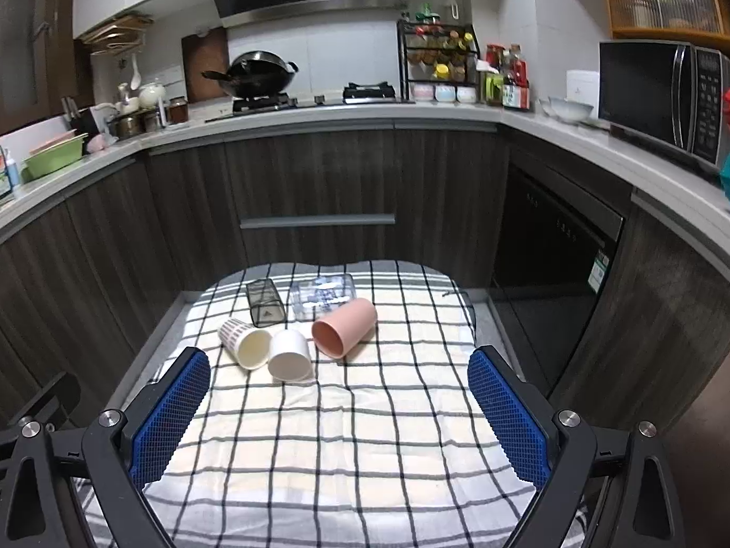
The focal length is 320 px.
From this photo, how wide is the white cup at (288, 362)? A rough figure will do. 6 cm.
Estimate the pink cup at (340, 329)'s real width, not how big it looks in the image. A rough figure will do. 7 cm.
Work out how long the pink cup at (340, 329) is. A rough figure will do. 12 cm.
